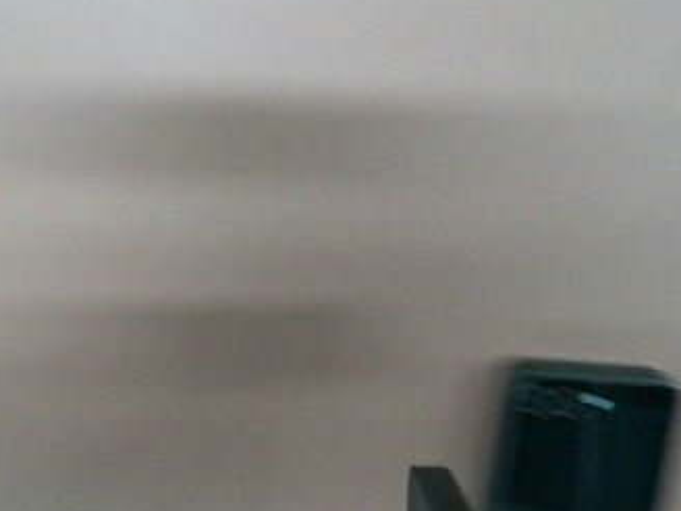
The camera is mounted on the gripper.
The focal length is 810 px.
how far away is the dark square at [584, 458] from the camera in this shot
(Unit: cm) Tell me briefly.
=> Close to 34.3 cm.
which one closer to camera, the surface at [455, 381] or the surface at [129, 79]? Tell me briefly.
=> It looks like the surface at [129, 79] is nearer.
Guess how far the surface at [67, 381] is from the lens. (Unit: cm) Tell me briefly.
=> I'd estimate 31.6 cm.
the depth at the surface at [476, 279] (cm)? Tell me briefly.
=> I'd estimate 32.8 cm.
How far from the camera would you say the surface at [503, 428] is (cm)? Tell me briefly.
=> About 34.1 cm from the camera.
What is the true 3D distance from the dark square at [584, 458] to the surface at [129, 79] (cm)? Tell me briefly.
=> roughly 23.1 cm
